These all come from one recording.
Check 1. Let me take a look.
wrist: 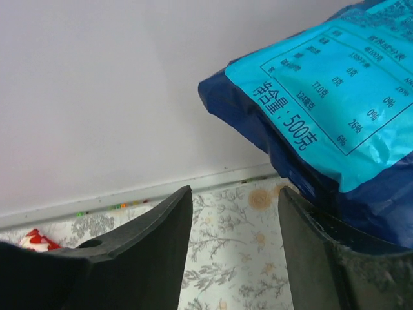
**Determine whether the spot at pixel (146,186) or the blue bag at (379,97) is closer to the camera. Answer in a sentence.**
The blue bag at (379,97) is closer.

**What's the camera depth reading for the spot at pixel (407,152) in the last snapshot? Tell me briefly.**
Roughly 96 mm.

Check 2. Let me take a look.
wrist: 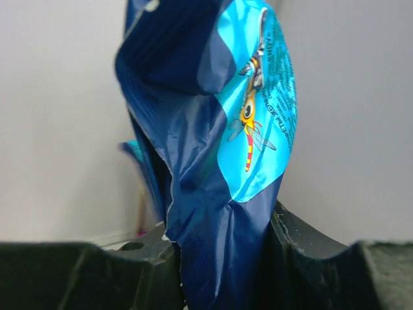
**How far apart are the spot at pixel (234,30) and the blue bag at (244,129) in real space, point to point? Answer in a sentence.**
I'd say 28 mm.

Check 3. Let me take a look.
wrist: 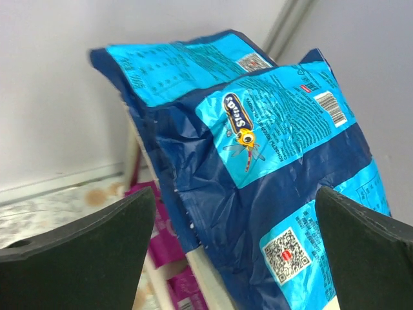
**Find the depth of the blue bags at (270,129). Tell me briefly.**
Depth: 201 mm.

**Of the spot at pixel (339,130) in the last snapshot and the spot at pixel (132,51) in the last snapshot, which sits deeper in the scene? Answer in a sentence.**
I'd go with the spot at pixel (132,51) in the last snapshot.

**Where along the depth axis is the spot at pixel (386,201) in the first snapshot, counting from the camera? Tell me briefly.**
Estimated at 94 mm.

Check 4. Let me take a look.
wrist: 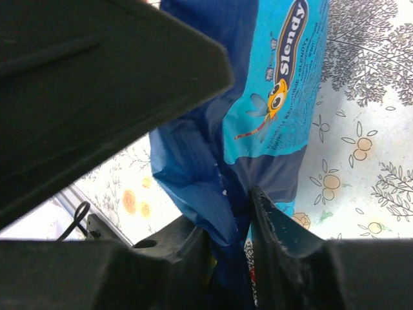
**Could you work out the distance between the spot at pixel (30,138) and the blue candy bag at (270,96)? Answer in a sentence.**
It comes to 91 mm.

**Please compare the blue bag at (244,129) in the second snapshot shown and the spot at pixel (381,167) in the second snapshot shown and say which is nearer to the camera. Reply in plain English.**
The blue bag at (244,129) in the second snapshot shown, it seems.

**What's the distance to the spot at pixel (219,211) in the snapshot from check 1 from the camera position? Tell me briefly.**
Maybe 484 mm.

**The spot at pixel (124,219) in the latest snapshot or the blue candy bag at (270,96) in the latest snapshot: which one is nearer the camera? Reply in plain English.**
The blue candy bag at (270,96) in the latest snapshot, by the look of it.

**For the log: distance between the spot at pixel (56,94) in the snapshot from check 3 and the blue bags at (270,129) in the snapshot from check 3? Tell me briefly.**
Close to 316 mm.

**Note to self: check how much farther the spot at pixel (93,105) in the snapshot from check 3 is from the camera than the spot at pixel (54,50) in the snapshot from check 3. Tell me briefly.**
By about 101 mm.

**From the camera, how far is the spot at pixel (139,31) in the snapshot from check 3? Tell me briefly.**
Depth: 354 mm.

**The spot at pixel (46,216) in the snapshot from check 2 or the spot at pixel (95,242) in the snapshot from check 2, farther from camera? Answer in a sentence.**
The spot at pixel (95,242) in the snapshot from check 2 sits farther back.

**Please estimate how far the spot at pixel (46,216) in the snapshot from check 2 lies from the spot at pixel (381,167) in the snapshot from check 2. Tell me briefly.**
About 709 mm.

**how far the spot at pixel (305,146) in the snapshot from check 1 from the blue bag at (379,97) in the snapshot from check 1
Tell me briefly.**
About 36 mm.

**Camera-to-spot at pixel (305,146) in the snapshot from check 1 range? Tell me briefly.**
Roughly 112 mm.

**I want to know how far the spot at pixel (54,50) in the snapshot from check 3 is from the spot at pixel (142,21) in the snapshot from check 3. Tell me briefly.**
~104 mm

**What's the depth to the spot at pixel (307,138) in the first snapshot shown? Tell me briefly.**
Looks like 113 mm.

